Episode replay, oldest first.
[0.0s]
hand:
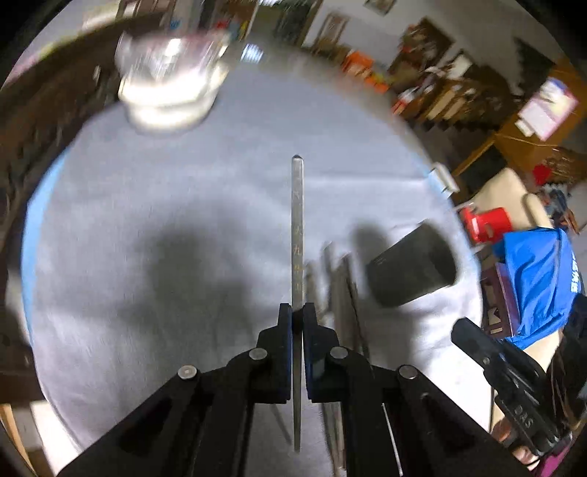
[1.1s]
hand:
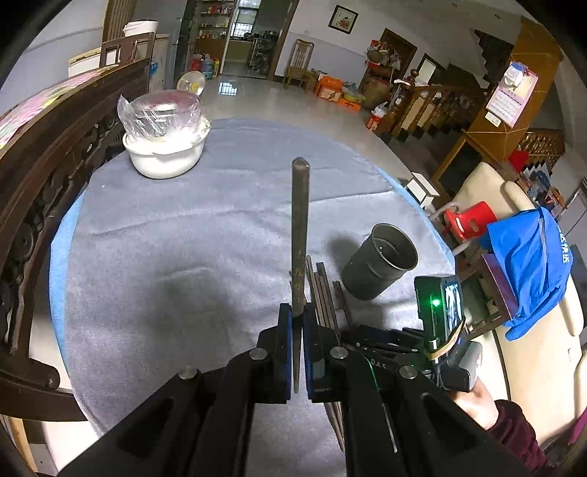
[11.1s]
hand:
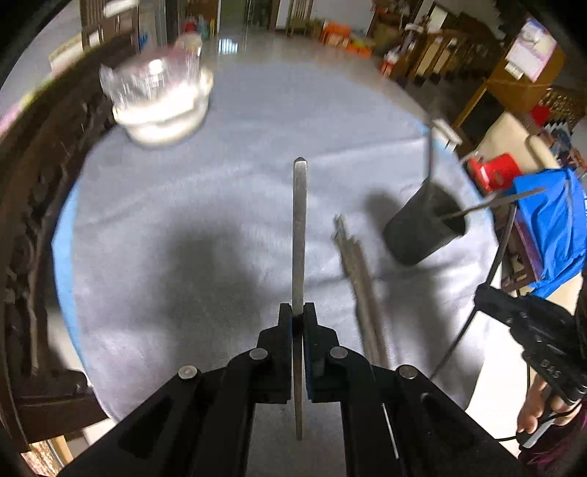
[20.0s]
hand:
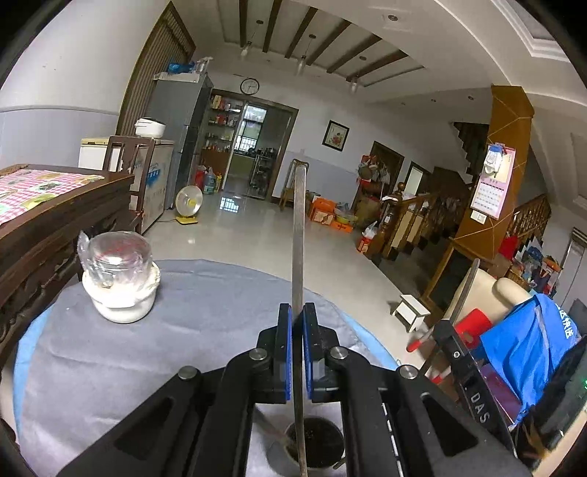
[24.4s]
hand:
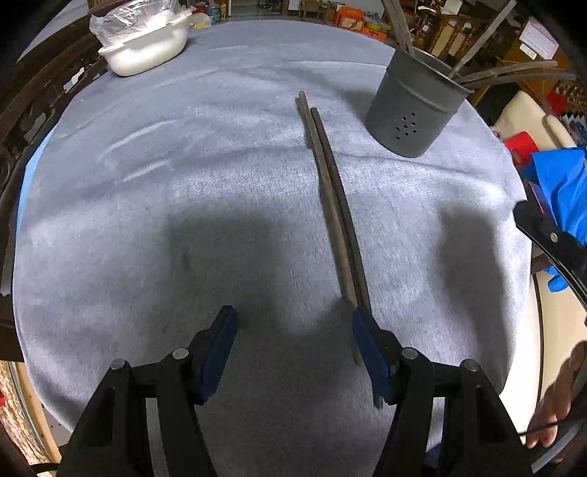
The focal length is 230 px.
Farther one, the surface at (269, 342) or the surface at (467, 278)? The surface at (467, 278)
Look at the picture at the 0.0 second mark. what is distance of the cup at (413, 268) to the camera Roughly 0.232 m
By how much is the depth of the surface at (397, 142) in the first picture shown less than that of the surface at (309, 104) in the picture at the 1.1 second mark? 2.376 m
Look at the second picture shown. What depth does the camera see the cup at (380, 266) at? Roughly 0.281 m
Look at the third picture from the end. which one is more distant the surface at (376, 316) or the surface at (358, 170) The surface at (358, 170)
